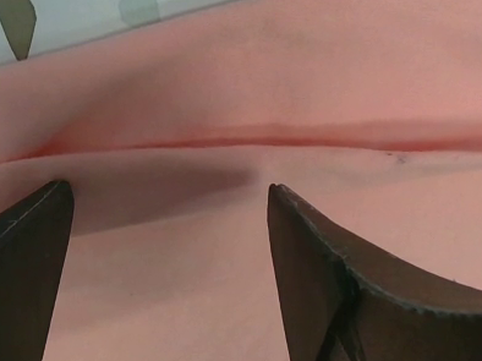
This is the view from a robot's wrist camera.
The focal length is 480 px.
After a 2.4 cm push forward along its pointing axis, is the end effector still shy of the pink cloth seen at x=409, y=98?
yep
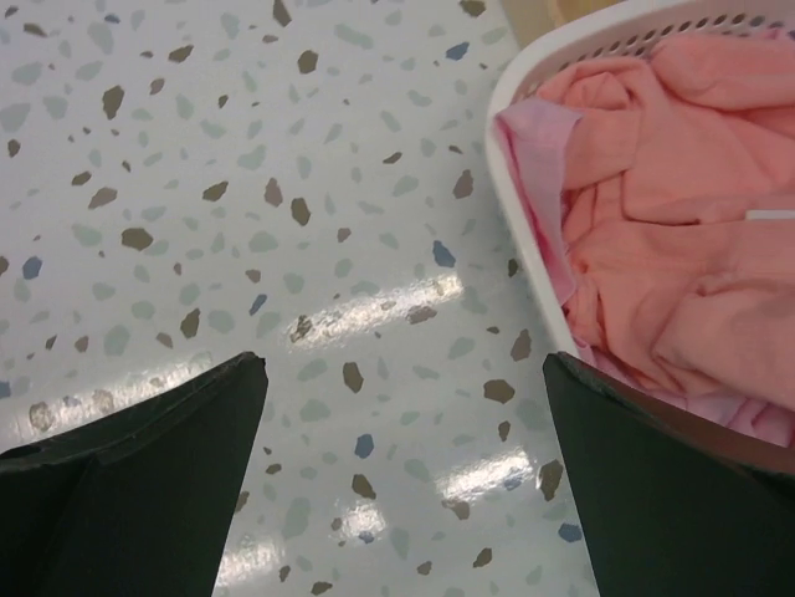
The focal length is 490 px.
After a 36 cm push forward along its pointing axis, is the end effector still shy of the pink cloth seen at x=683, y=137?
nope
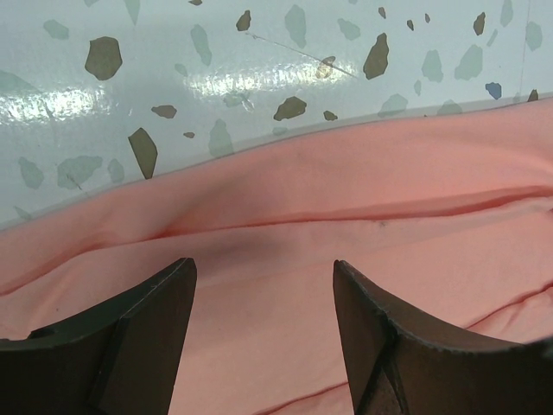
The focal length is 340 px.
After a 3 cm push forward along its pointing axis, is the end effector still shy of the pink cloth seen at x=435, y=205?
yep
